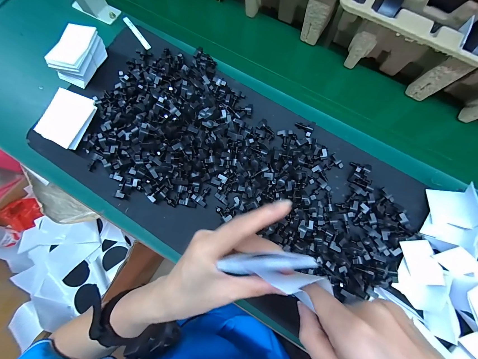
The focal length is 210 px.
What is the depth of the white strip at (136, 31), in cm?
41.4
